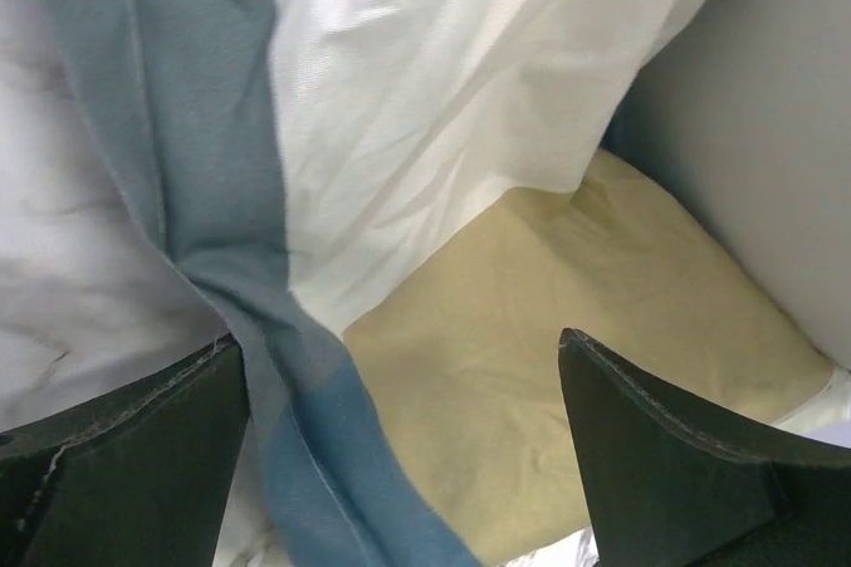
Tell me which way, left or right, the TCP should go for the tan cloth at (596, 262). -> right
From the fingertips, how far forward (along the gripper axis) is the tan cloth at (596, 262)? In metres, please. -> 0.069 m
